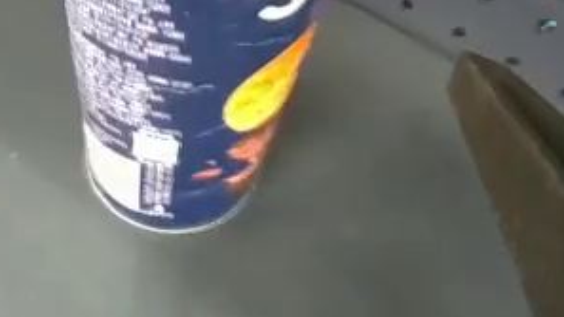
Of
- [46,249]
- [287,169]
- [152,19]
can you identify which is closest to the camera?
[152,19]

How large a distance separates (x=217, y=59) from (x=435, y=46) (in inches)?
7.22

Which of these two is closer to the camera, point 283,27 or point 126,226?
point 283,27

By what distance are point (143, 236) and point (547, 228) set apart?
5.99 inches

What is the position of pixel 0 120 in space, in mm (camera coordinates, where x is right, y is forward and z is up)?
(-110, 232, 14)

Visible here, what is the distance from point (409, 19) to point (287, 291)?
0.442ft

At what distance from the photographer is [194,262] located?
22.5 cm

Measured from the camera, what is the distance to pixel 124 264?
21.8 centimetres

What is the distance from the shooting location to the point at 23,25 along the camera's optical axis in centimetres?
25.5

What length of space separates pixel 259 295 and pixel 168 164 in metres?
0.07

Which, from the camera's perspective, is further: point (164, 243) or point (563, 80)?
point (563, 80)

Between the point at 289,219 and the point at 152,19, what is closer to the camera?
the point at 152,19

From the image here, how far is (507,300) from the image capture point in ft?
0.82

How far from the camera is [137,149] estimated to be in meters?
0.17

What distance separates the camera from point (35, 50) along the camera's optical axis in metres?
0.25

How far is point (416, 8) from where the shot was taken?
11.13 inches

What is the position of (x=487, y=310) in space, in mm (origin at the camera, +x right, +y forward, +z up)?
(70, 245, -53)

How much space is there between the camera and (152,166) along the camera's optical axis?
0.17 meters

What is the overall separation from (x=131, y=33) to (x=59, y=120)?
12.7 cm

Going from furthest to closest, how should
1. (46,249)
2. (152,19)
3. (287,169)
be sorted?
(287,169) > (46,249) > (152,19)

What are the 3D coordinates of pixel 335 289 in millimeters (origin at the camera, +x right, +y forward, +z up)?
(17, 234, -46)

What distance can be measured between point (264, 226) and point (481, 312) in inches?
3.16

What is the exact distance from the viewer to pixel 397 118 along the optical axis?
0.900 ft
